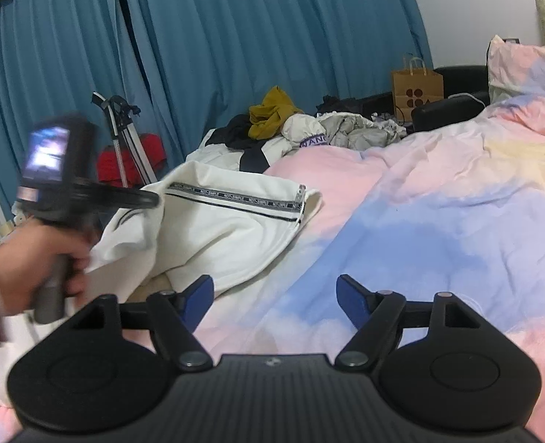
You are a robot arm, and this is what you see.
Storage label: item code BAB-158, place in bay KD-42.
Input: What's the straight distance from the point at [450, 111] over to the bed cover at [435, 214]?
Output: 27.5 inches
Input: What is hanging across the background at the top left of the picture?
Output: It is a blue curtain.
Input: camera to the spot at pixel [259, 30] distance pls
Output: 47.9 inches
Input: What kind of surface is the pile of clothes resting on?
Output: The clothes are on a bed with a pastel-coloured cover.
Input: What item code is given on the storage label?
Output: The item code is BAB-158.
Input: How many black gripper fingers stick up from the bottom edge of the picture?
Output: There are two black gripper fingers.
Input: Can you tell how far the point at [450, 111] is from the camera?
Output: 29.5 inches
